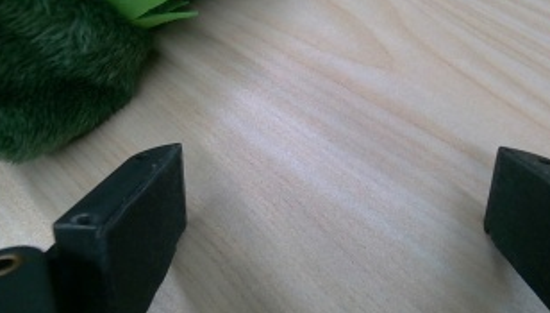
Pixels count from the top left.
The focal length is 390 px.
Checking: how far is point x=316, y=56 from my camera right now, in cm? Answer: 12.8 cm.
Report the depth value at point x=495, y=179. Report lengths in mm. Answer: 83 mm.
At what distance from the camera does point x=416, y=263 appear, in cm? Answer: 9.7 cm.
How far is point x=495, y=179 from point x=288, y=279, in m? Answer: 0.054 m.
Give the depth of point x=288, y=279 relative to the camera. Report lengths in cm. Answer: 9.7 cm.
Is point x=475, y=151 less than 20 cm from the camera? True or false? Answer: True.
